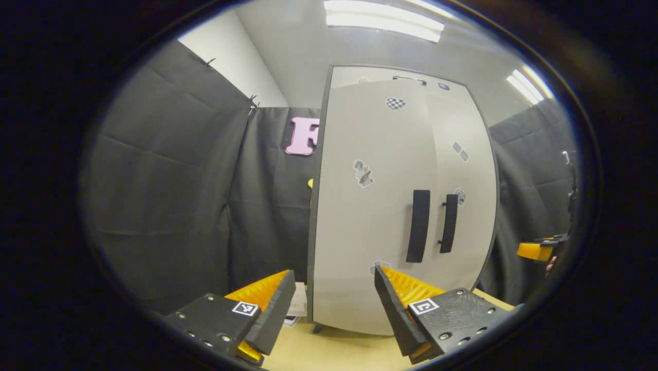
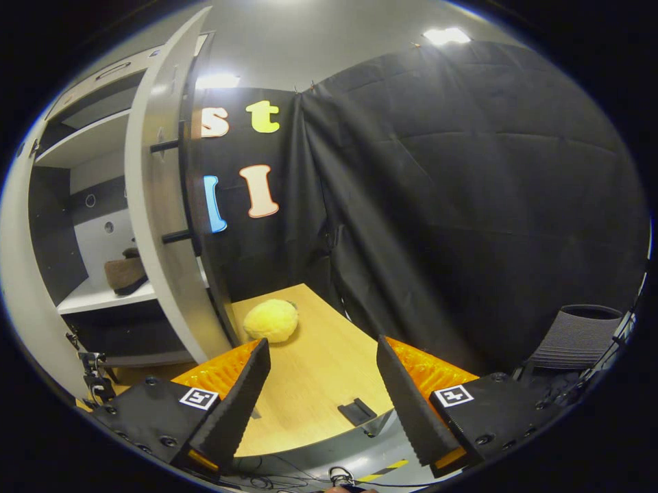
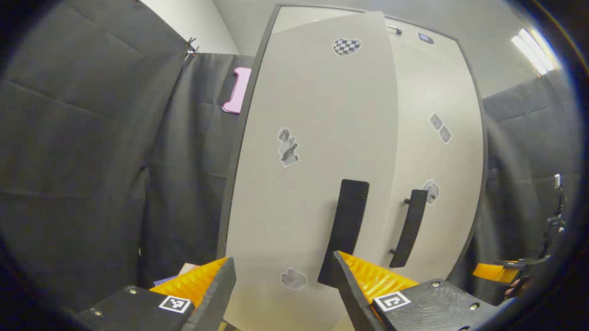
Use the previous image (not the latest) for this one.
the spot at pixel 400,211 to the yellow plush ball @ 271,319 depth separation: 18cm
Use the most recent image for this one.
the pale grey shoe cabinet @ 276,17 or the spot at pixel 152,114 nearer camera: the pale grey shoe cabinet @ 276,17
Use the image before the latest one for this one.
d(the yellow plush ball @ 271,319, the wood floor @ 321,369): 24cm
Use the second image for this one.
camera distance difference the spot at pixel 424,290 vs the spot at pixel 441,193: 12cm
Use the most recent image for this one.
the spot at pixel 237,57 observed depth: 107cm
